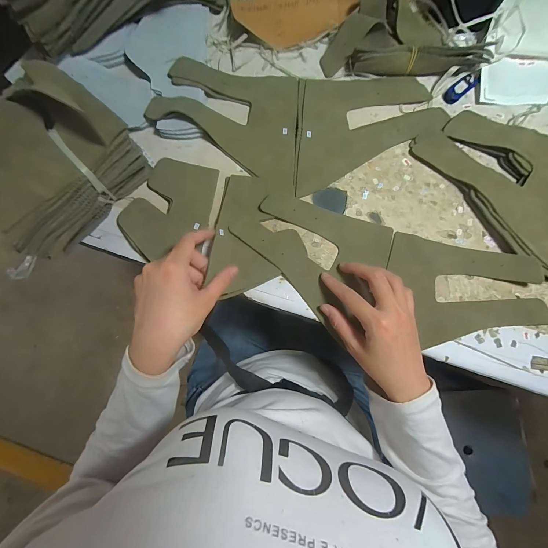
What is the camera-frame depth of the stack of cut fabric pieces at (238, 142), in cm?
33.4
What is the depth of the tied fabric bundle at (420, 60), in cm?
33.4
